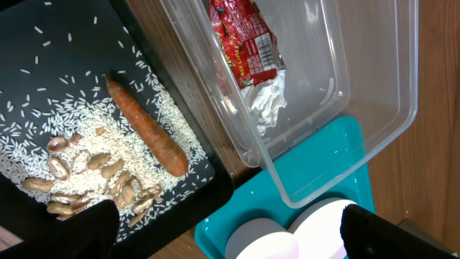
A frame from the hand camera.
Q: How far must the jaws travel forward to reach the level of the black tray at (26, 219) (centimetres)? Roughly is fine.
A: 9 cm from the fingertips.
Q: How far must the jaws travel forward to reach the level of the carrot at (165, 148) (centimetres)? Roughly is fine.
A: 14 cm from the fingertips.
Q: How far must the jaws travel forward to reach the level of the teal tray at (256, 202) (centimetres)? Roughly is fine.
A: 20 cm from the fingertips.
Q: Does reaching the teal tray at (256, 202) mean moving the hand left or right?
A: I'd say right.
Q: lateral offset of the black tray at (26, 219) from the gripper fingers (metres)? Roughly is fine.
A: Something like 0.20 m to the left.
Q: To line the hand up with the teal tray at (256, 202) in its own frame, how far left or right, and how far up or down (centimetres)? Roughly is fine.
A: Move 4 cm to the right and 18 cm down.
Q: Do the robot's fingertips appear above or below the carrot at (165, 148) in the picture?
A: The robot's fingertips appear below the carrot at (165, 148) in the picture.
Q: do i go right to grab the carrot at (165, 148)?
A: No
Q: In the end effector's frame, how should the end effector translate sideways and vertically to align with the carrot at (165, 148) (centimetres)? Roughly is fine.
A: The sideways and vertical offset from the gripper's axis to the carrot at (165, 148) is 7 cm to the left and 5 cm down.
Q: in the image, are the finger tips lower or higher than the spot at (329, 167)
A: The finger tips are lower in the image.
